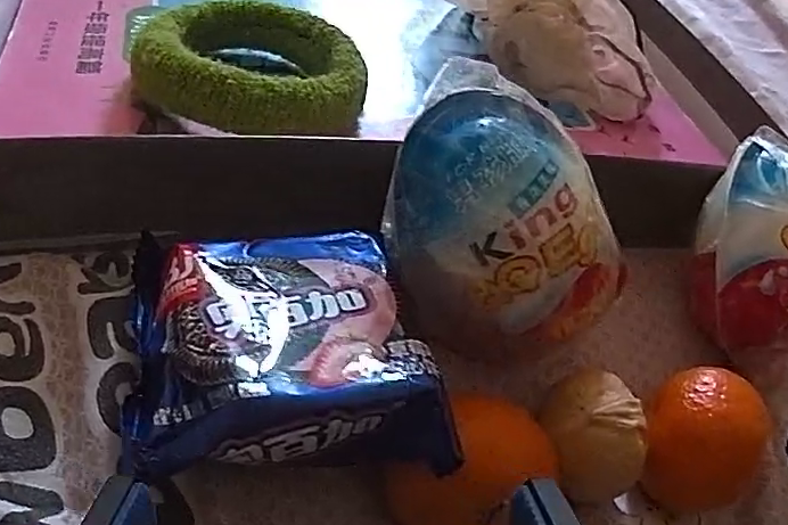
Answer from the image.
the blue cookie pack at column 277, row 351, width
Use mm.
58 millimetres
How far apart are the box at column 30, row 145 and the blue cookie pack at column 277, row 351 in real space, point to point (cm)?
8.1 centimetres
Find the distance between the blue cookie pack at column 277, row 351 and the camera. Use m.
0.135 metres
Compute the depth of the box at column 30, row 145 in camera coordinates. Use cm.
15.4 centimetres
